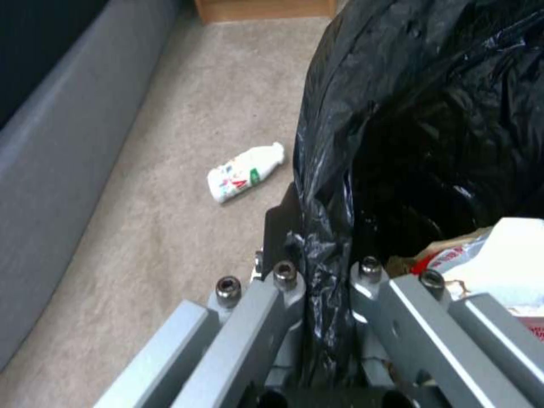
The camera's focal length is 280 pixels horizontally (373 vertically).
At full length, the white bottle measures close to 6.0in.
